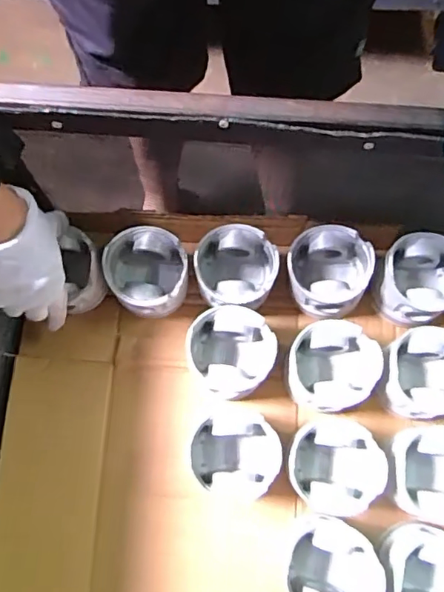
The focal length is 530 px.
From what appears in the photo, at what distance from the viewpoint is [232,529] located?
0.589m

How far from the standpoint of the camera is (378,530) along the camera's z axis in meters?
0.584

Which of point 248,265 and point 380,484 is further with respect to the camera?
point 248,265

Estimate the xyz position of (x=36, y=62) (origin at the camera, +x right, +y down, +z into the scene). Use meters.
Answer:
(-0.448, -0.564, 1.266)

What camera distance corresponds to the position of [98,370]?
626 mm

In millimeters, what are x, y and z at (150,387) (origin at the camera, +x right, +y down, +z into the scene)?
(-85, 108, 617)

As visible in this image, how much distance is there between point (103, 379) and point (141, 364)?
1.90 inches

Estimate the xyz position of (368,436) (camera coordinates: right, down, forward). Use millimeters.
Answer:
(151, 145, 544)

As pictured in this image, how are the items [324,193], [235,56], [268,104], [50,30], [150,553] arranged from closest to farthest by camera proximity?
1. [268,104]
2. [150,553]
3. [235,56]
4. [324,193]
5. [50,30]

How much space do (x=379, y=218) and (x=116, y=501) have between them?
0.506 metres

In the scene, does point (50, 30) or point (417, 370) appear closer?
point (417, 370)

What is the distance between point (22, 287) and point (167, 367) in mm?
195

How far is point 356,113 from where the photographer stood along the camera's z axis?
1.408 ft

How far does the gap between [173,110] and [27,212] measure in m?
0.155

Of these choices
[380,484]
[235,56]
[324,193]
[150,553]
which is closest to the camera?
[380,484]

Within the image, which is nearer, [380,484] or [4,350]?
[380,484]

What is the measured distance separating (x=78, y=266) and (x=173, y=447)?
0.237m

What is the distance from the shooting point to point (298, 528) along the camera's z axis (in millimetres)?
584

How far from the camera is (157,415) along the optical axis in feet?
2.003

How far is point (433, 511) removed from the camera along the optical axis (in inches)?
21.51

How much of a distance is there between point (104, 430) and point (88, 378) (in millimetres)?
64

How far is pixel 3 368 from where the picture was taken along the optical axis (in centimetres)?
60.8

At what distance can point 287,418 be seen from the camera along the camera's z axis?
0.624 metres
